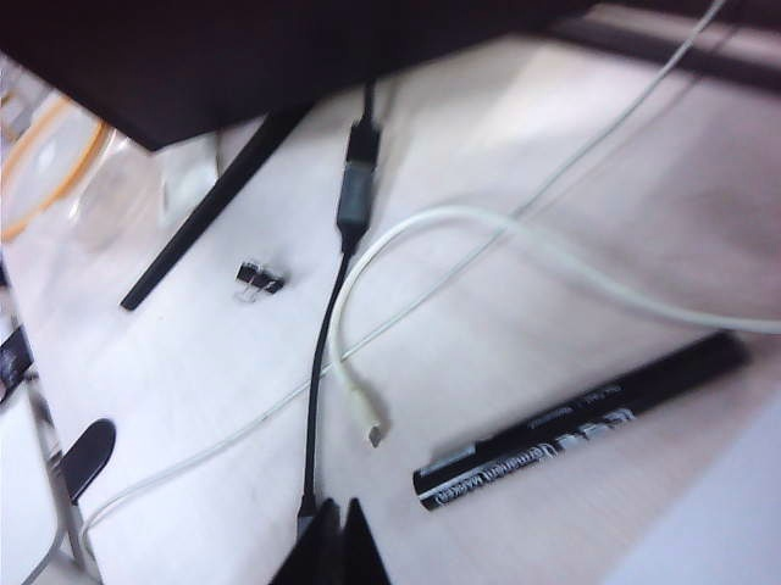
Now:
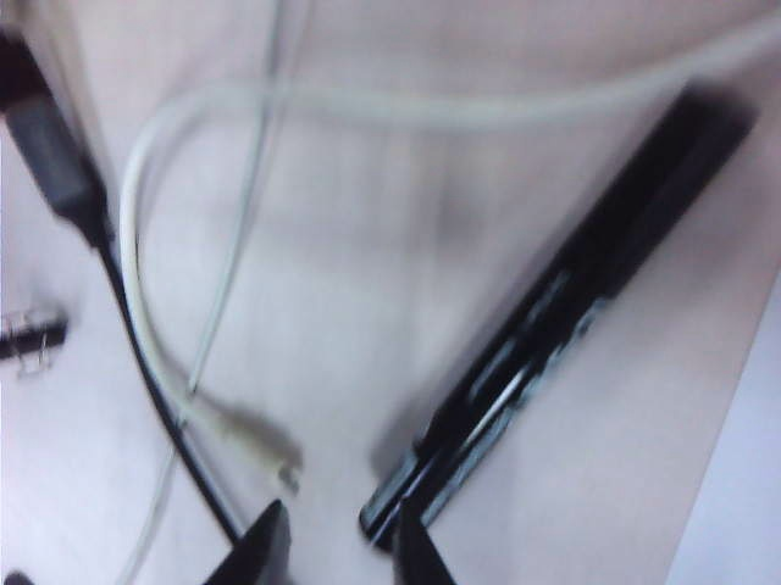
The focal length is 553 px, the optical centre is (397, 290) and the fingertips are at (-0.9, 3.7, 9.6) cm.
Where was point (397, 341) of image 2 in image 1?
[491, 389]
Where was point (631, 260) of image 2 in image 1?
[655, 397]
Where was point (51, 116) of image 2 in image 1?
[369, 176]
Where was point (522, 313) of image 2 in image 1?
[580, 397]
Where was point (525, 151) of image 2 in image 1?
[626, 322]
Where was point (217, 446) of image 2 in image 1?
[338, 398]
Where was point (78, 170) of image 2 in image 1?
[364, 210]
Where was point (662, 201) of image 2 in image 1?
[683, 374]
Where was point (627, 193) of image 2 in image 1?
[669, 362]
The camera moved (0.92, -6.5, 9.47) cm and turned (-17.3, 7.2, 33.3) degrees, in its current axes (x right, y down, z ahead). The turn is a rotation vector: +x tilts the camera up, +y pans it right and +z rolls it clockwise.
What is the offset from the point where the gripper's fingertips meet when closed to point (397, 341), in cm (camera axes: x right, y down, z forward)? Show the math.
Same point in image 1: (491, 389)
Lens distortion: small
Without the rotation = (491, 389) rotated by (17.3, -7.2, -33.3) degrees = (415, 182)
Disparity in y = 182 − 341 = -159 px
Pixels from centre = 182 − 290 = -108 px
Depth = (focal length × move down − pixels from centre × move ahead) ÷ disparity = (553 × (-6.5) − (-108) × 9.47) ÷ (-159) = (-3594.5 − (-1022.76)) ÷ (-159) = -2571.74 ÷ (-159) = 16.2 cm
Right of the camera = (x − centre x) × depth ÷ focal length = (397 − 397) × 16.2 ÷ 553 = 0.0 cm
Down from the camera = (y − centre y) × depth ÷ focal length = (341 − 290) × 16.2 ÷ 553 = 1.5 cm
From the fingertips = (right, down, depth) − fingertips = (0.0, 1.5, 16.2) − (-0.9, 3.7, 9.6) = (0.9, -2.2, 6.6) cm
Would the fingertips close on that exact spot? no
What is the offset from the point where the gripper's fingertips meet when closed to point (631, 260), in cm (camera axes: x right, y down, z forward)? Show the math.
Same point in image 1: (655, 397)
Lens distortion: small
Without the rotation = (655, 397) rotated by (17.3, -7.2, -33.3) degrees = (552, 100)
Disparity in y = 100 − 260 = -160 px
Pixels from centre = 100 − 290 = -190 px
Depth = (focal length × move down − pixels from centre × move ahead) ÷ disparity = (553 × (-6.5) − (-190) × 9.47) ÷ (-160) = (-3594.5 − (-1799.3)) ÷ (-160) = -1795.2 ÷ (-160) = 11.2 cm
Right of the camera = (x − centre x) × depth ÷ focal length = (631 − 397) × 11.2 ÷ 553 = 4.7 cm
Down from the camera = (y − centre y) × depth ÷ focal length = (260 − 290) × 11.2 ÷ 553 = -0.6 cm
From the fingertips = (right, down, depth) − fingertips = (4.7, -0.6, 11.2) − (-0.9, 3.7, 9.6) = (5.6, -4.3, 1.6) cm
Would the fingertips close on that exact spot? no
